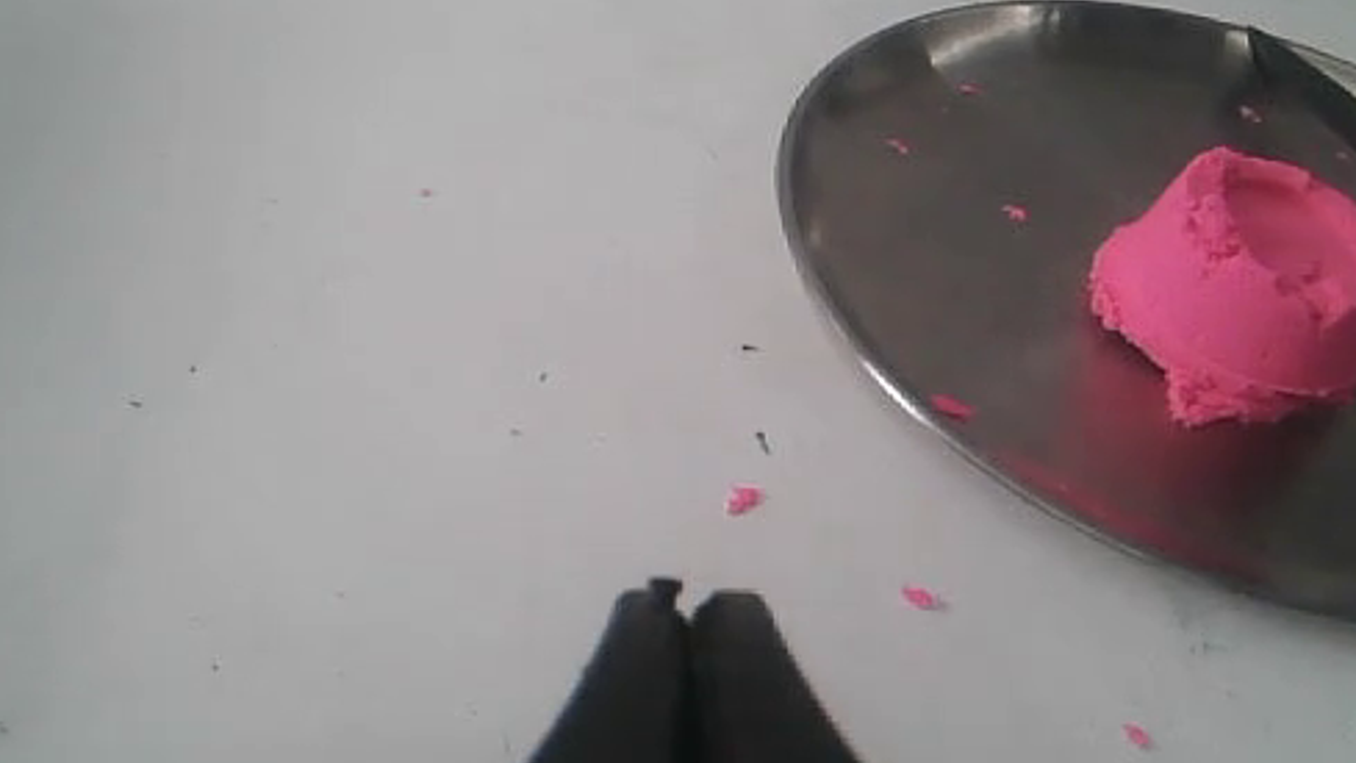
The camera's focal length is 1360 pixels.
Q1. Does the pink dough seen at (1252, 278) measure over 4 centimetres across? Answer in JSON.
A1. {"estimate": true}

Q2. which way would the pink dough seen at (1252, 278) have to go, left or right, to be in the middle of the frame horizontally? Answer in JSON.
A2. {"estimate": "left"}

